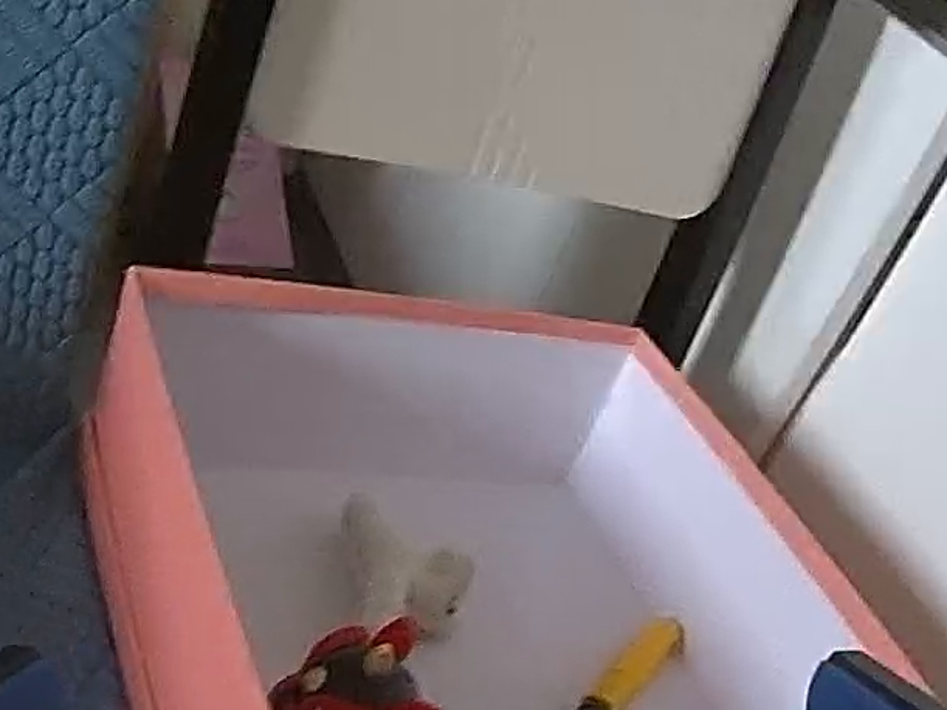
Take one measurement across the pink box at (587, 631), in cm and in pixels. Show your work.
True size ~ 33.7 cm
Edge pixels: (112, 620), (890, 639)
Size in the image = sqrt((890 - 112)**2 + (639 - 620)**2) = 778 px
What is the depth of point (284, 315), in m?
0.573
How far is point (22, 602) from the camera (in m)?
0.514
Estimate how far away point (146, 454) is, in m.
0.489
